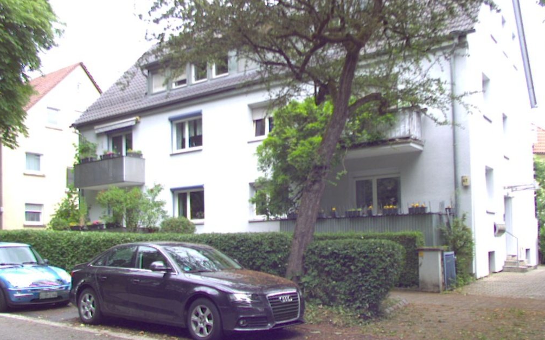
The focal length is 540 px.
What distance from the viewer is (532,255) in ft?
73.4

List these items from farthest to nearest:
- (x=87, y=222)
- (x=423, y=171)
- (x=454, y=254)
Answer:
(x=87, y=222), (x=423, y=171), (x=454, y=254)

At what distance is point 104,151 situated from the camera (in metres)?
24.8

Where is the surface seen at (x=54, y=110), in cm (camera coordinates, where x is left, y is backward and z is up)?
(1328, -3333, 348)

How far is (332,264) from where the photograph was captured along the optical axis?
9494mm

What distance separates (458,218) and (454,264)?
7.56ft

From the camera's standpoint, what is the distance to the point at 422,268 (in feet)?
42.6

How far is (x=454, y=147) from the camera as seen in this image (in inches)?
621

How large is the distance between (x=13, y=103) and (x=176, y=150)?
6489 mm

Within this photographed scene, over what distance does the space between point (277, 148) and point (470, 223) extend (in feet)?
19.5

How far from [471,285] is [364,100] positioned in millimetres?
6336

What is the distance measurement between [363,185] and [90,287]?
10.6 meters

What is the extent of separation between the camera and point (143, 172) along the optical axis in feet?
75.7

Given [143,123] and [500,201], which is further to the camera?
[143,123]

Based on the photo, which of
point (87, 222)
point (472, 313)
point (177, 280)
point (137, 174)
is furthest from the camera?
point (87, 222)

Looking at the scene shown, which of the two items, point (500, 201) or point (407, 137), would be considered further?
point (500, 201)

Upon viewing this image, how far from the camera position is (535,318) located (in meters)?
8.92

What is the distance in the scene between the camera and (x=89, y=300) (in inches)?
359

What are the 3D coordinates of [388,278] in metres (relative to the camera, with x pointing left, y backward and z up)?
(-1.96, -9.07, -1.79)

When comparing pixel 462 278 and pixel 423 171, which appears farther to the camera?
pixel 423 171

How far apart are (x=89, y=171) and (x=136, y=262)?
16057 millimetres

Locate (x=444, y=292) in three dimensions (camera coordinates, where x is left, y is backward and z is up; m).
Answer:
(-4.08, -12.67, -2.81)

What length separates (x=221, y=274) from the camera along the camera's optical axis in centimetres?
775
